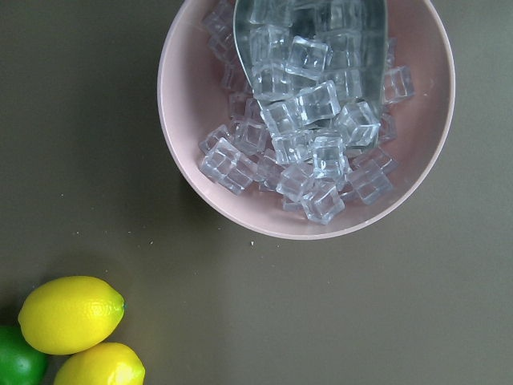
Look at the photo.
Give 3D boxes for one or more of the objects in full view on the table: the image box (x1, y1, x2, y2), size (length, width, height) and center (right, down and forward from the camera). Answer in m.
yellow lemon: [18, 276, 124, 355]; [0.079, 0.062, 0.063]; [-0.164, 0.107, 0.344] m

